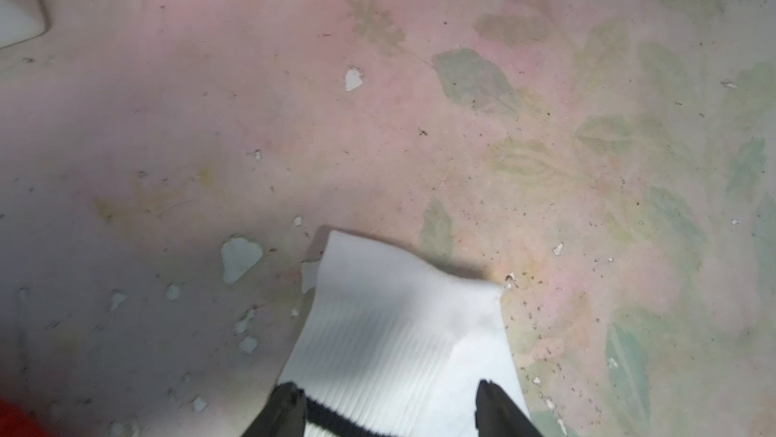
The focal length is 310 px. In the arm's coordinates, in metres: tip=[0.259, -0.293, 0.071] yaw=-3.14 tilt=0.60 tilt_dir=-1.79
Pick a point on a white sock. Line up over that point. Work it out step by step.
White sock: pixel (397, 318)
Where the gripper would land: (374, 333)
Gap right in the picture ≈ 0.011 m
Gap up in the picture ≈ 0.007 m
Picture right, in the arm's axes = (cos(yaw), sin(yaw)) = (cos(-3.14), sin(-3.14)) = (-1.000, -0.002)
Picture up, in the arm's axes = (-sin(yaw), cos(yaw)) = (0.002, -1.000)
Move = gap right × picture right + gap up × picture up = 0.011 × (-1.000, -0.002) + 0.007 × (0.002, -1.000) = (-0.011, -0.007) m
New position = tip + move = (0.259, -0.293) + (-0.011, -0.007) = (0.248, -0.300) m
Distance to move = √((-0.011)² + (-0.007)²) = 0.013 m
Lined up to begin with (within 0.02 m)? 0.013 < 0.02, so yes
